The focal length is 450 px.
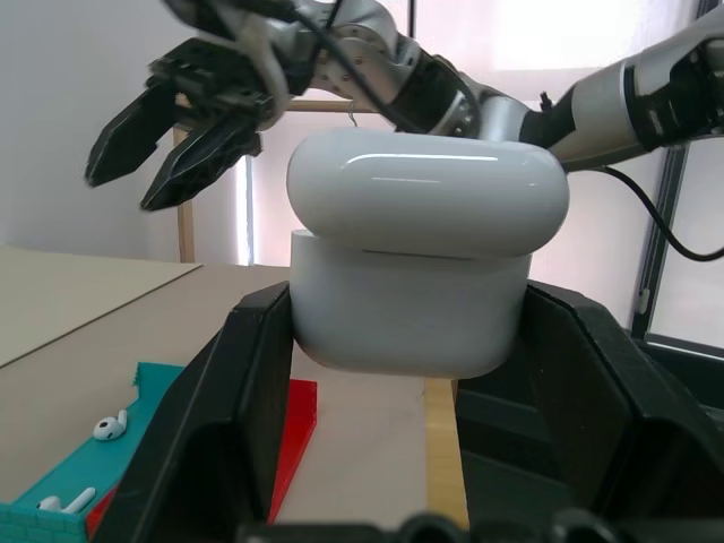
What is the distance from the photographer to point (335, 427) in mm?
325

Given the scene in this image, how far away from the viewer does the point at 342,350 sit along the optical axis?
9.1 cm

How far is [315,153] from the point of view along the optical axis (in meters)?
0.077

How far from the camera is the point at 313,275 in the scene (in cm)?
8.9

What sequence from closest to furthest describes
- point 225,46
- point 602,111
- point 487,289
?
point 487,289, point 225,46, point 602,111

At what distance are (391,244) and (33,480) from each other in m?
0.294

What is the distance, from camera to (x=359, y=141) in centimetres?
7.7

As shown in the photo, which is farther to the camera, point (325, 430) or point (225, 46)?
point (325, 430)

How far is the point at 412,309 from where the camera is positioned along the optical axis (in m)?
0.089

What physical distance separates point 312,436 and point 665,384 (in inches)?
11.08

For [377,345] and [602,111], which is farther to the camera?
[602,111]

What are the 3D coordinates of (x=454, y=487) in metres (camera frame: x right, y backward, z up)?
(0.057, -0.273, -0.131)

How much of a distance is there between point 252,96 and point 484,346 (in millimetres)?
215

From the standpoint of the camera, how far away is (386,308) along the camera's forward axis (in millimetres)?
89

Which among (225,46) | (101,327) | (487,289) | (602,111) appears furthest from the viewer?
(101,327)

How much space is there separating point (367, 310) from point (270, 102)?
20.5 centimetres

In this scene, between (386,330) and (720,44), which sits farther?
(720,44)

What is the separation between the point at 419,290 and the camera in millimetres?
88

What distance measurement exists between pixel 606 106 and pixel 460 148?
29.2 cm

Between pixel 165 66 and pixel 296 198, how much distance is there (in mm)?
212

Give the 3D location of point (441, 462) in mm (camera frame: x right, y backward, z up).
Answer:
(53, -295, -125)

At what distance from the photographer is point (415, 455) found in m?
0.300

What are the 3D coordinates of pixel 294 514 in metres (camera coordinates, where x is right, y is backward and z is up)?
(-0.037, -0.244, -0.132)
